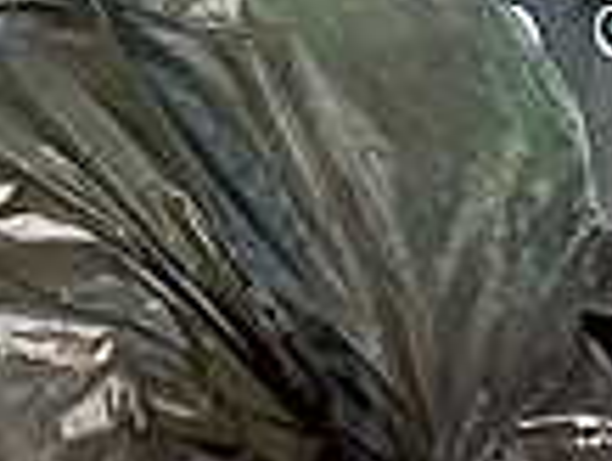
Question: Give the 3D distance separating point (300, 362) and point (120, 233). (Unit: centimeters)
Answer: 5.8 centimeters

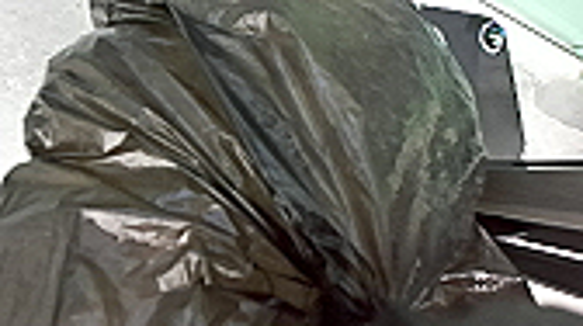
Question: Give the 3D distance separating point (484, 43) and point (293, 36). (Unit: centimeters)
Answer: 57.1 centimeters

